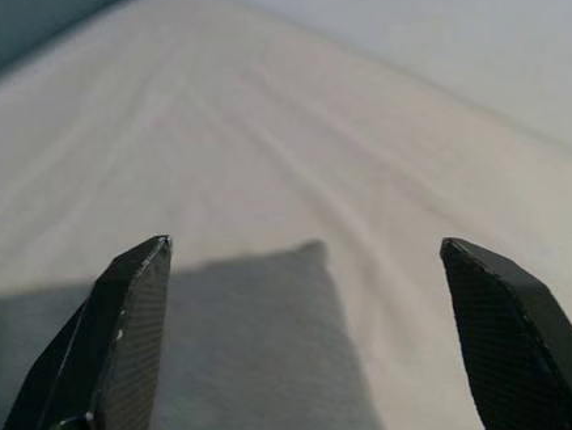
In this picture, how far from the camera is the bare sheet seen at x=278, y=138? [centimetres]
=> The camera is 61.0 centimeters from the bare sheet seen at x=278, y=138.
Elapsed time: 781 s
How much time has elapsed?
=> 781 seconds
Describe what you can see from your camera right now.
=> I see a pale, wrinkled cloth spread out like a sheet, with the corner of a grey piece of fabric lying on it at the lower left. The two dark, ridged fingers of my gripper reach in from the bottom corners, open and with nothing between them but the fabric beyond. The view is a little blurry.
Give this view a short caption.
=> An open black gripper over a grey cloth on a pale, wrinkled sheet.
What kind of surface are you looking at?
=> It's a pale, wrinkled fabric surface that looks like a bed sheet.
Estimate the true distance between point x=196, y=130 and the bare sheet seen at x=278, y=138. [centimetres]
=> Close to 9.7 centimeters.
